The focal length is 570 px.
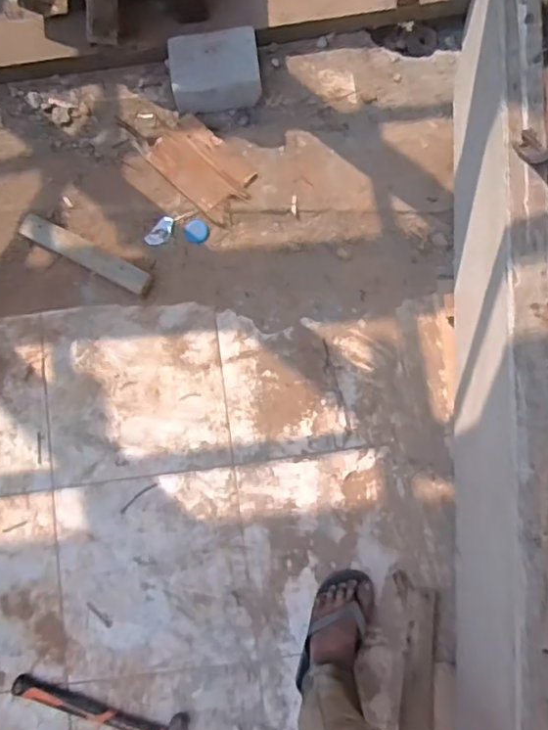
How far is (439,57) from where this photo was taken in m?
1.302

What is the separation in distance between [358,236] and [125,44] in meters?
0.680

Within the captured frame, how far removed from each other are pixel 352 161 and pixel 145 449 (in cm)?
79.1

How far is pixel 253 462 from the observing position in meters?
1.228

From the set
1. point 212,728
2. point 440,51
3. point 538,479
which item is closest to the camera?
point 538,479

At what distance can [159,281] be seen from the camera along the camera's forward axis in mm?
1279

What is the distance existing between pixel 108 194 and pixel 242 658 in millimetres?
1055

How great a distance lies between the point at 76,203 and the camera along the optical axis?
1299mm

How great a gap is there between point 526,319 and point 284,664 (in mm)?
854

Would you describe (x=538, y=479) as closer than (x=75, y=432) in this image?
Yes

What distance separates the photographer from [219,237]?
128.1 cm

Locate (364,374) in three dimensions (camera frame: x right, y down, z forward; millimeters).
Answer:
(198, 19, 1248)

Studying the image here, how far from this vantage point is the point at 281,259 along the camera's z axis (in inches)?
50.21

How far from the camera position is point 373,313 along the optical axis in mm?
1264

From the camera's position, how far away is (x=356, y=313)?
1.269 meters

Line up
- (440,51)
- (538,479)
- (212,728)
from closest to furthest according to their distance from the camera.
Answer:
(538,479) < (212,728) < (440,51)

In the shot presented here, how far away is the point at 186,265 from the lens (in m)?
1.282

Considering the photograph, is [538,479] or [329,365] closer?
[538,479]

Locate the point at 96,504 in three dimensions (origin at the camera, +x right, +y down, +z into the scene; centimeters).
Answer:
(-38.2, 29.8, 121.8)

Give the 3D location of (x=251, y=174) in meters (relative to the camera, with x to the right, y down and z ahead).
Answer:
(-0.050, -0.433, 1.271)

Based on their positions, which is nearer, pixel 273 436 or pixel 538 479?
pixel 538 479

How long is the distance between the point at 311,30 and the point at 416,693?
1451 millimetres

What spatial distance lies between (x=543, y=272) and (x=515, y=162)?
163mm
